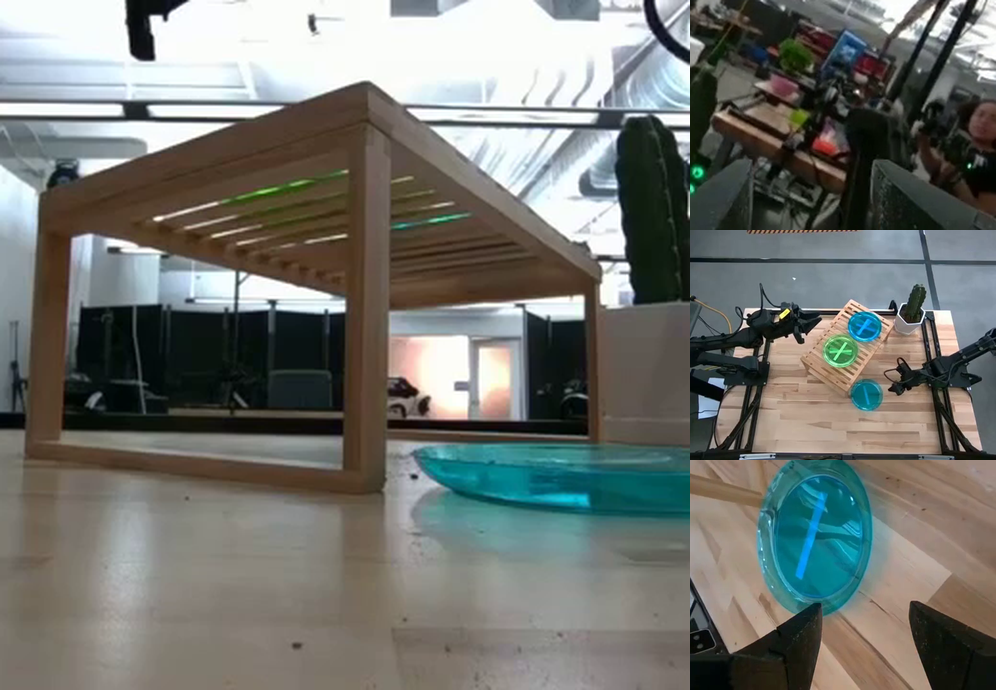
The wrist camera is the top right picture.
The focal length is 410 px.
**Compare the depth of pixel [793, 123] and pixel [807, 152]. Which is farther?
A: pixel [793, 123]
B: pixel [807, 152]**
A: pixel [793, 123]

**Report the point-to-point distance between pixel [793, 123] and pixel [714, 201].
A: 193.5 centimeters
B: 457.1 centimeters
C: 297.4 centimeters**
A: 193.5 centimeters

**Is pixel [728, 218] more than 4 centimeters from where the picture was taken?
A: Yes
B: No**
A: Yes

**How much distance lies between pixel [807, 152] and pixel [728, 218], point to point?
A: 353.7 centimeters
B: 750.3 centimeters
C: 166.7 centimeters**
C: 166.7 centimeters

**Need depth of pixel [705, 224] from the camera.
A: 1.7 centimeters
B: 0.9 centimeters
C: 6.5 centimeters
D: 3.3 centimeters**
C: 6.5 centimeters

**Which is closer: pixel [895, 196], pixel [776, 20]?
A: pixel [776, 20]
B: pixel [895, 196]**
B: pixel [895, 196]

**What's the distance from my viewpoint to pixel [714, 201]?
A: 7.5 centimeters
B: 2.4 centimeters
C: 1.4 centimeters
D: 4.2 centimeters**
A: 7.5 centimeters

**Using depth, how far is pixel [895, 196] from pixel [776, 20]?
A: 991.4 centimeters
B: 509.7 centimeters**
B: 509.7 centimeters

